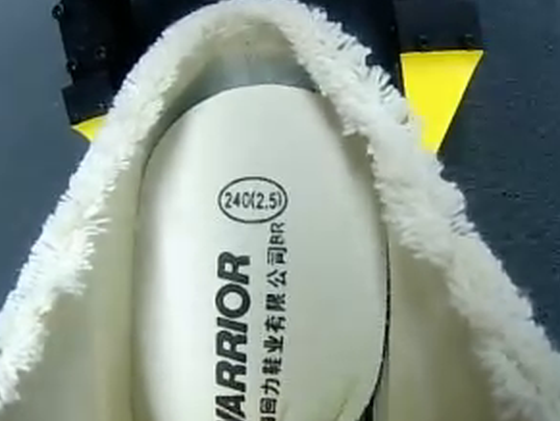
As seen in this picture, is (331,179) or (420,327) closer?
(420,327)

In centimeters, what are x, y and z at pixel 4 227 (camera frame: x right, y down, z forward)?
(-12.1, 0.2, 15.0)

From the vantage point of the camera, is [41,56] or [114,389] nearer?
[114,389]

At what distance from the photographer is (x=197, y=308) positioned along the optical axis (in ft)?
0.31

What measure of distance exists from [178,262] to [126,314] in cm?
1.8

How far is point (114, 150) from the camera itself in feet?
0.26

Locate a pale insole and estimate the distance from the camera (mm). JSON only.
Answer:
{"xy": [264, 262], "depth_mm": 94}

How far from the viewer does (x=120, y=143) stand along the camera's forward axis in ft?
0.27

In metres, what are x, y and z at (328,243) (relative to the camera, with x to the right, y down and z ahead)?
(0.011, 0.007, 0.092)

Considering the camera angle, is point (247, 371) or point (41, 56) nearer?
point (247, 371)

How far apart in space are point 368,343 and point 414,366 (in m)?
0.01

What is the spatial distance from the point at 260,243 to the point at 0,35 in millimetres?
218

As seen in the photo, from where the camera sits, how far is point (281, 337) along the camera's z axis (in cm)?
9.0

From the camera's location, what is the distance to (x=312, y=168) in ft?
0.31

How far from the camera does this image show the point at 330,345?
8.9 centimetres

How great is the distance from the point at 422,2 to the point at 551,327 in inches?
3.78

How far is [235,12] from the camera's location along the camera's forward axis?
0.09 meters

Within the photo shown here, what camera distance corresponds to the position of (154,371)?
3.60 inches
